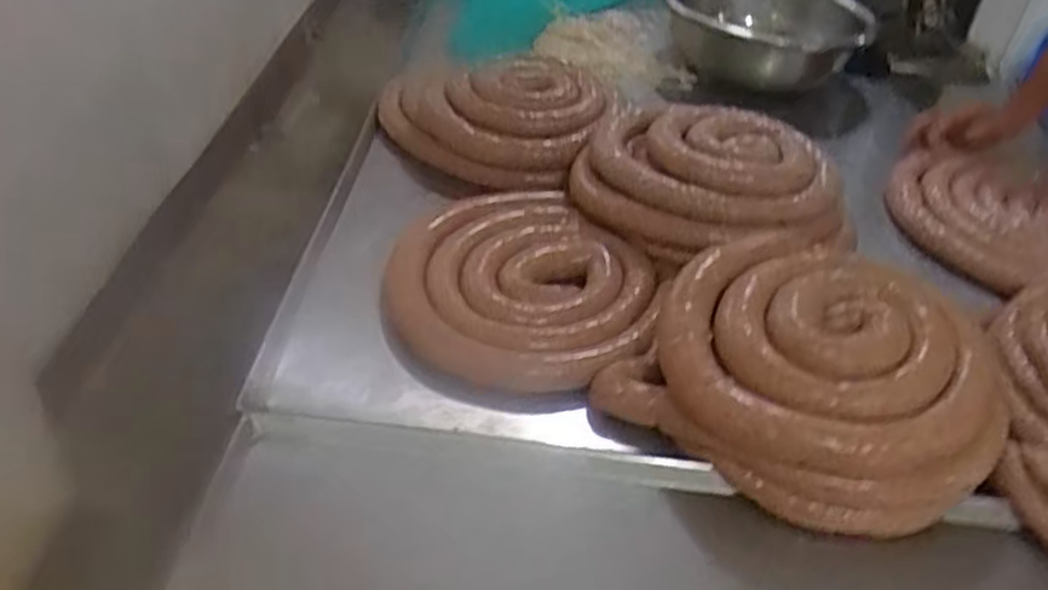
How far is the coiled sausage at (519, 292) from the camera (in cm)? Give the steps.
Endpoints: (382, 290), (666, 290)
True span ~ 29.6 cm
Span in the image = 666 - 382 = 284 px
Focal length ~ 830 px
Depth = focal length * true span / span in the image = 830 * 29.6 / 284 = 86.5 cm
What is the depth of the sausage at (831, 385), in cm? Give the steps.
Endpoints: (665, 385), (1005, 387)
True span ~ 29.7 cm
Span in the image = sqrt((1005 - 665)**2 + (387 - 385)**2) = 340 px
Depth = focal length * true span / span in the image = 830 * 29.7 / 340 = 72.5 cm
